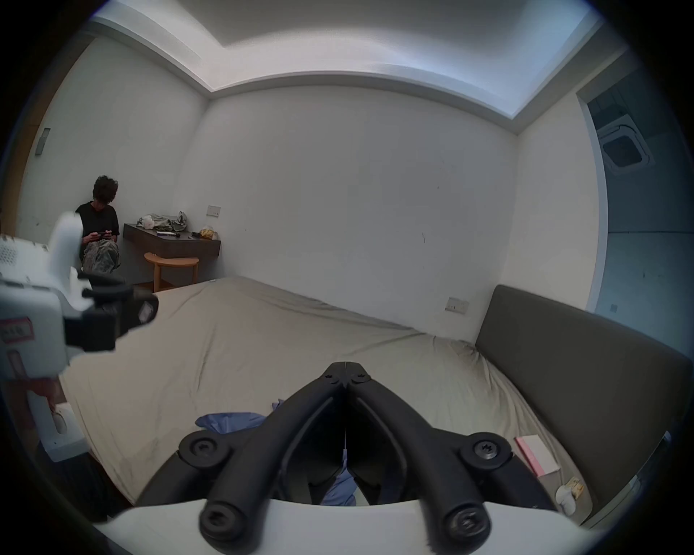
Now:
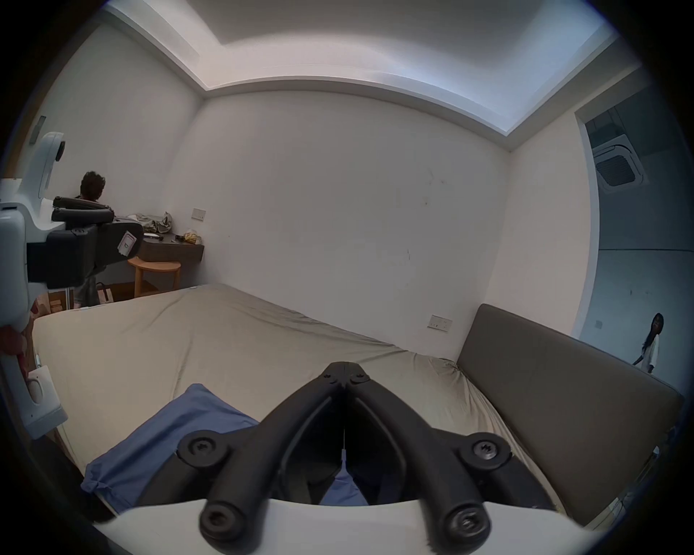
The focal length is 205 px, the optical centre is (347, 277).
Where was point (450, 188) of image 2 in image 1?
[460, 172]
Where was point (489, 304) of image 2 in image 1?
[505, 285]
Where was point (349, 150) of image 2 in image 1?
[359, 139]
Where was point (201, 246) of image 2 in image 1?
[217, 241]
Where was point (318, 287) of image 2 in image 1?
[336, 274]
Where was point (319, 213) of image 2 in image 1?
[333, 202]
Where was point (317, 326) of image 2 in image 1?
[336, 312]
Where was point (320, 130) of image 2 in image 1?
[329, 122]
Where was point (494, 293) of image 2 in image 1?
[509, 274]
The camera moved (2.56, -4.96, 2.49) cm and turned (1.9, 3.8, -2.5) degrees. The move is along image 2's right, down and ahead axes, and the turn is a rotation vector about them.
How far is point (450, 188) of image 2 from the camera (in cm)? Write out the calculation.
Match in image 1: (460, 172)
Lens distortion: too large to triangulate
Estimated depth ≈ 129.6 cm
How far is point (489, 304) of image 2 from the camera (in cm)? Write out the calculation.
Match in image 1: (505, 285)
Lens distortion: too large to triangulate
Estimated depth ≈ 123.8 cm
